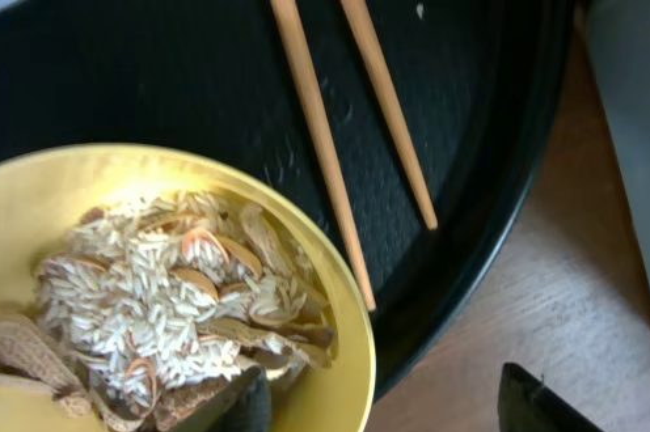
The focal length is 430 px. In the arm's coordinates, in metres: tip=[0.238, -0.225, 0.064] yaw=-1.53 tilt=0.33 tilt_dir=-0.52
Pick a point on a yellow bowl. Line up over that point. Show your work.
Yellow bowl: pixel (33, 194)
Spot straight below the gripper: (366, 334)
Offset right in the picture ≈ -0.088 m
Offset up in the picture ≈ 0.041 m
Picture right, in the arm's axes = (cos(yaw), sin(yaw)) = (cos(-1.53), sin(-1.53)) = (0.041, -0.999)
Picture up, in the arm's axes = (-sin(yaw), cos(yaw)) = (0.999, 0.041)
Move = offset right × picture right + offset up × picture up = -0.088 × (0.041, -0.999) + 0.041 × (0.999, 0.041) = (0.037, 0.090) m
Goal = tip + move = (0.238, -0.225) + (0.037, 0.090) = (0.275, -0.135) m
Distance to move = √(0.037² + 0.090²) = 0.097 m
Lined up before moving (within 0.02 m)? 0.097 ≥ 0.02, so no
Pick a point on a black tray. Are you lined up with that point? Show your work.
Black tray: pixel (160, 72)
Spot straight below the gripper: (366, 334)
Offset right in the picture ≈ -0.063 m
Offset up in the picture ≈ 0.078 m
Picture right, in the arm's axes = (cos(yaw), sin(yaw)) = (cos(-1.53), sin(-1.53)) = (0.041, -0.999)
Picture up, in the arm's axes = (-sin(yaw), cos(yaw)) = (0.999, 0.041)
Move = offset right × picture right + offset up × picture up = -0.063 × (0.041, -0.999) + 0.078 × (0.999, 0.041) = (0.075, 0.066) m
Goal = tip + move = (0.238, -0.225) + (0.075, 0.066) = (0.313, -0.159) m
Distance to move = √(0.075² + 0.066²) = 0.100 m
Lined up (within 0.02 m)? 0.100 ≥ 0.02, so no
